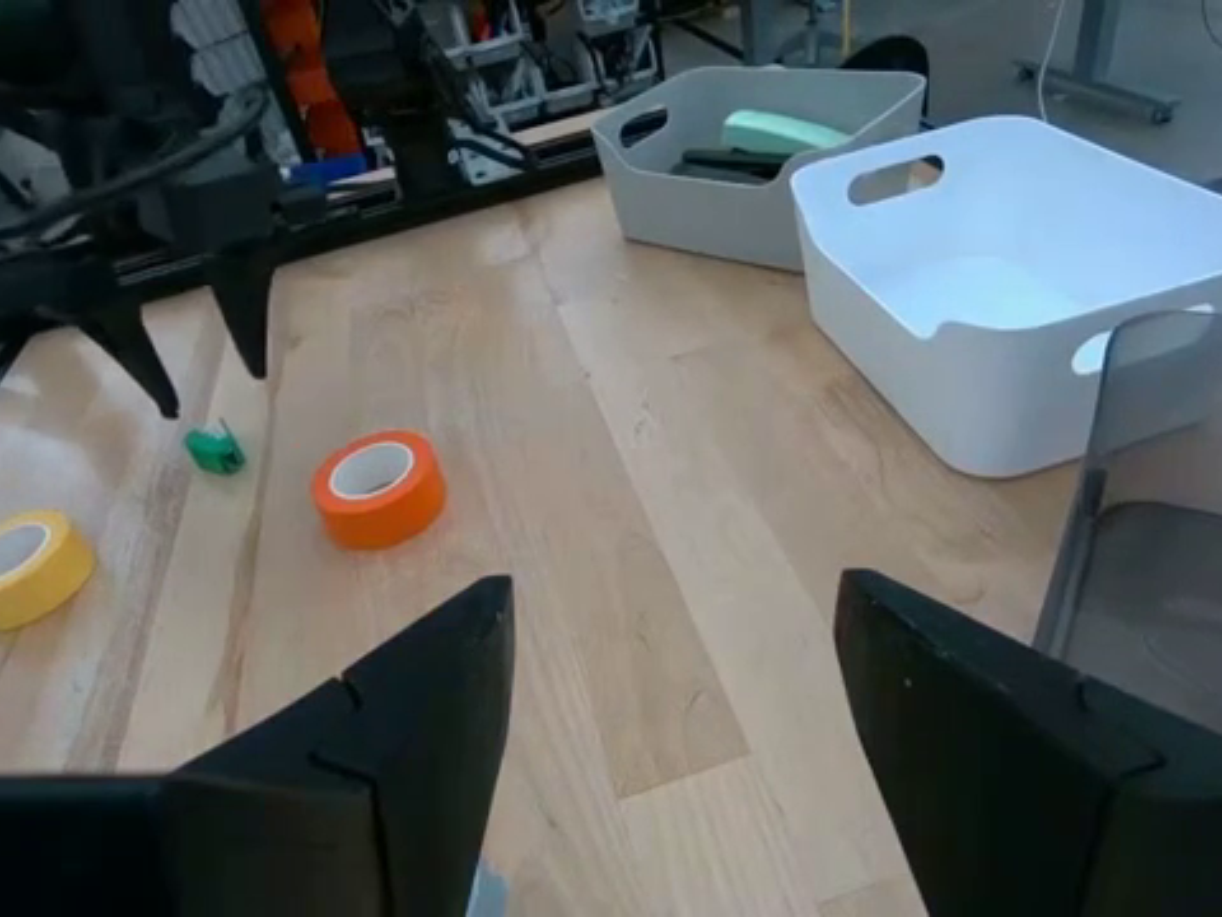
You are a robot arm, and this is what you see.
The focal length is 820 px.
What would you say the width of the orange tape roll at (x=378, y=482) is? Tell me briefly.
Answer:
0.058 m or so.
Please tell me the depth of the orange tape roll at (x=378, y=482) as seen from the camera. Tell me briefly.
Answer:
0.407 m or so.
